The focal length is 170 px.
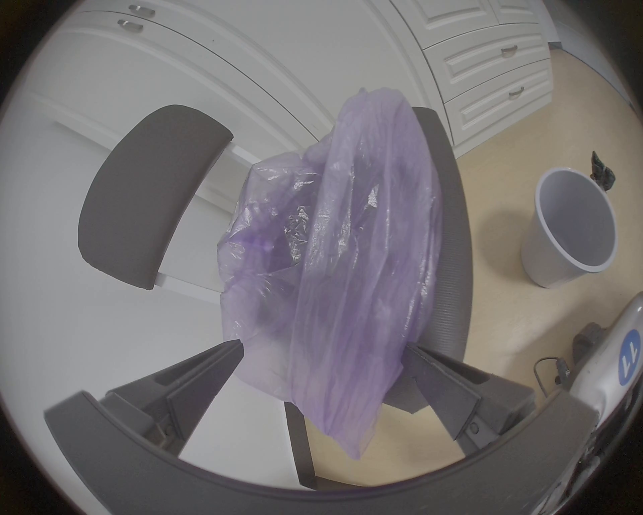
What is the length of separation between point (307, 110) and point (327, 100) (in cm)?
6.0

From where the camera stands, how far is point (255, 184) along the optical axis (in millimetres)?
193

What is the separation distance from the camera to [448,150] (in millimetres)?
150

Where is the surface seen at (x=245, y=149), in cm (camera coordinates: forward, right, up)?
(42.2, -21.6, 31.2)

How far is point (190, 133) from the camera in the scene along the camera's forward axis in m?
0.26

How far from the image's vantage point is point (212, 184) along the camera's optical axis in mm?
483

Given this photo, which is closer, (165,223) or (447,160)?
(447,160)

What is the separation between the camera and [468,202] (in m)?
0.48

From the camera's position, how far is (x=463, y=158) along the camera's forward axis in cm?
51.9

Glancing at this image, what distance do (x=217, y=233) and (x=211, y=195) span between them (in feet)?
0.65

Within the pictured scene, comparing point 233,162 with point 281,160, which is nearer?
point 281,160

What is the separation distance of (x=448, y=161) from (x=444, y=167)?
0.051 ft

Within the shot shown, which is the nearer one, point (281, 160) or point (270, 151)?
point (281, 160)

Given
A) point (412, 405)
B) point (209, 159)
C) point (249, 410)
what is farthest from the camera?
point (249, 410)

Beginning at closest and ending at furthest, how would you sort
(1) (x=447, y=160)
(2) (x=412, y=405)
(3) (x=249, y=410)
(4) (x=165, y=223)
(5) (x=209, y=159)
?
1. (2) (x=412, y=405)
2. (1) (x=447, y=160)
3. (4) (x=165, y=223)
4. (5) (x=209, y=159)
5. (3) (x=249, y=410)

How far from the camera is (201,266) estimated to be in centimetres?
60.6

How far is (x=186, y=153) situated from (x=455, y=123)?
788 millimetres

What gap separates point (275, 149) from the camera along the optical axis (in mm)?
445

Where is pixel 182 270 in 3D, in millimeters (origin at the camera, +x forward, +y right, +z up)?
(537, -515, -44)

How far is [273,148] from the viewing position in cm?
44.0

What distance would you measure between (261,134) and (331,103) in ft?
0.67

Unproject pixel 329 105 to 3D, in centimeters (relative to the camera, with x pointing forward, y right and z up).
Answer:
(36.3, 2.1, 40.1)

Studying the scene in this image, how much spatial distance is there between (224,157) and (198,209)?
1.151 ft
